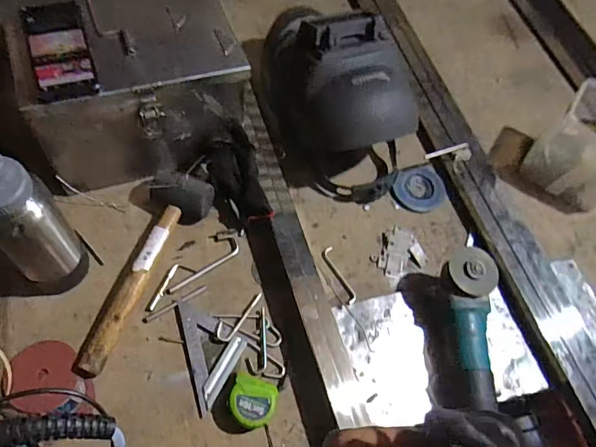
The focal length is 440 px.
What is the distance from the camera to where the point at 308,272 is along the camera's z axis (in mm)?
677

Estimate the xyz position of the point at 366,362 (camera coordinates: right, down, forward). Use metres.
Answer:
(0.102, 0.211, 0.666)

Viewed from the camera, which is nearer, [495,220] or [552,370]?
[552,370]

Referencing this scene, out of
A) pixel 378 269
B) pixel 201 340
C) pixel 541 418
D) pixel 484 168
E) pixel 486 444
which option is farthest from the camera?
pixel 541 418

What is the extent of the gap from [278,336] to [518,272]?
1.301ft

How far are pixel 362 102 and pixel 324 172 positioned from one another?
0.128 meters

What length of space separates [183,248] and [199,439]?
288 mm

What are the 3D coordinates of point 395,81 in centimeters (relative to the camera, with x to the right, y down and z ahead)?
(14.4, -21.3, 69.4)

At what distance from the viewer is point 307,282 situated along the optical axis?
0.664 meters

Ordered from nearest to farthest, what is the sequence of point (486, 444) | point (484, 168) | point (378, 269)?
point (486, 444) → point (378, 269) → point (484, 168)

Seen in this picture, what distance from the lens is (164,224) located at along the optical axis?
0.689m

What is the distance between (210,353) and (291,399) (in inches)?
5.29

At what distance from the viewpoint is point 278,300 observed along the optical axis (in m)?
0.671

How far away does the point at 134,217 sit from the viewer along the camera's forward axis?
0.726 meters

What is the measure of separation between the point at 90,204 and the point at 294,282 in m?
0.361

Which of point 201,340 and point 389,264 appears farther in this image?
point 389,264

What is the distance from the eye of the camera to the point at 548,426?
4.457ft

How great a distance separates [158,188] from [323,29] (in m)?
0.343

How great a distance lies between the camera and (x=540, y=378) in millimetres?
697

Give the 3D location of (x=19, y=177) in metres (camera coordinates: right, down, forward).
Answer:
(-0.304, -0.050, 0.465)

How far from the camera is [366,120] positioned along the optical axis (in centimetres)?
73.3

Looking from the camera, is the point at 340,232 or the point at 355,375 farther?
the point at 340,232

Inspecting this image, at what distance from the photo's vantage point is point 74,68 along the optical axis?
562 mm
